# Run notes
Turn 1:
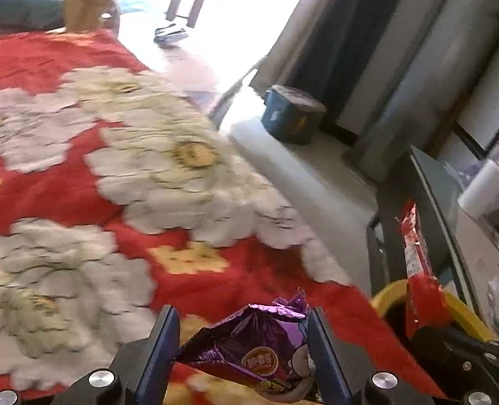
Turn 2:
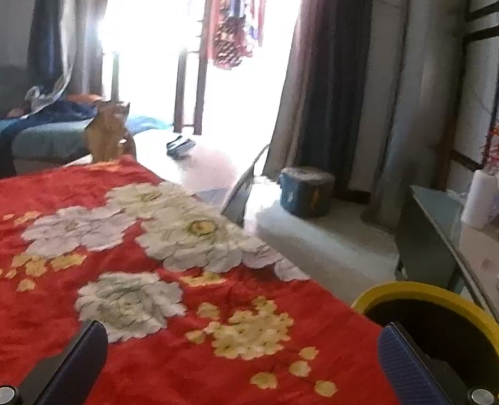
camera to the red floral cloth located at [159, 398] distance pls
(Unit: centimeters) Roughly 20.4 centimeters
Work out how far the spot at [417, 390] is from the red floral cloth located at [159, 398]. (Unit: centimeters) Roughly 19.3 centimeters
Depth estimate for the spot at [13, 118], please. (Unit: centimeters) Roughly 205.4 centimeters
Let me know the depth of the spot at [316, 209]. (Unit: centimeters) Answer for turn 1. Roughly 143.6 centimeters
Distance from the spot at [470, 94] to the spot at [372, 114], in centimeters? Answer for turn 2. Roughly 68.3 centimeters
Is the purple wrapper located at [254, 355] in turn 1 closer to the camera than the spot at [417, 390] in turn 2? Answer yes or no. No
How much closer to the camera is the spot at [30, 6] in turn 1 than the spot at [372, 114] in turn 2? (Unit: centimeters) 86.6 centimeters
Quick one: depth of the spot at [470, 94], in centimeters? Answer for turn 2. Roughly 155.2 centimeters
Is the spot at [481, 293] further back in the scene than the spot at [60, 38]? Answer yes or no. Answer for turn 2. No
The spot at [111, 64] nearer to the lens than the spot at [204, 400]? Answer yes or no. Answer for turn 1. No
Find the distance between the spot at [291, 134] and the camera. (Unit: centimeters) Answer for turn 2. Roughly 215.5 centimeters
